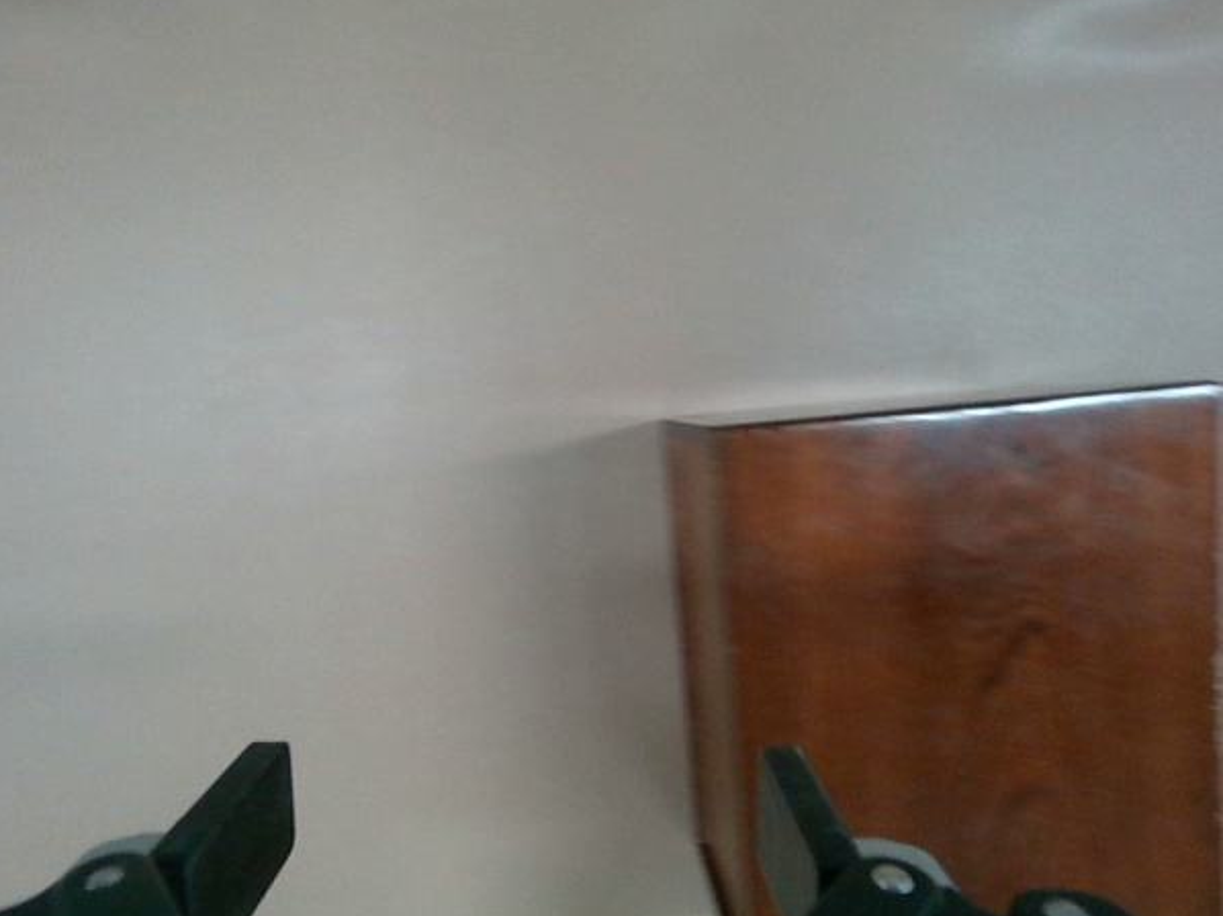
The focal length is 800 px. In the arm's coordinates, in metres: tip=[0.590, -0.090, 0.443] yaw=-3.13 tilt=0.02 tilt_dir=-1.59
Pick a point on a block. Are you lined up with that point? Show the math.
Block: at (958, 602)
Where the gripper would land: (562, 529)
Offset right in the image ~ 0.207 m
Offset up in the image ~ -0.016 m
Image right, in the arm's axes = (cos(yaw), sin(yaw)) = (cos(-3.13), sin(-3.13)) = (-1.000, -0.012)
Image up, in the arm's axes = (-sin(yaw), cos(yaw)) = (0.012, -1.000)
Move = offset right * image right + offset up * image up = 0.207 * (-1.000, -0.012) + (-0.016) * (0.012, -1.000) = (-0.207, 0.014) m
New position = tip + move = (0.590, -0.090) + (-0.207, 0.014) = (0.383, -0.076) m
Length of the move = sqrt((-0.207)**2 + 0.014**2) = 0.207 m
Lined up (within 0.02 m)? 0.207 >= 0.02, so no
